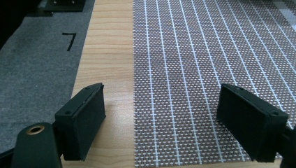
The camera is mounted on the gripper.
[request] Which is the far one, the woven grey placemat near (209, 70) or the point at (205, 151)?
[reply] The woven grey placemat near (209, 70).
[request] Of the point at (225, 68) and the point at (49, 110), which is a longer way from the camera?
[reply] The point at (49, 110).
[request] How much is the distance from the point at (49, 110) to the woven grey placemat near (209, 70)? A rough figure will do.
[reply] 0.86 m.
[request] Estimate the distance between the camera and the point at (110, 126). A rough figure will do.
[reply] 0.10 m.
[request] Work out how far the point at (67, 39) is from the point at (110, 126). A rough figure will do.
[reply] 1.10 m.
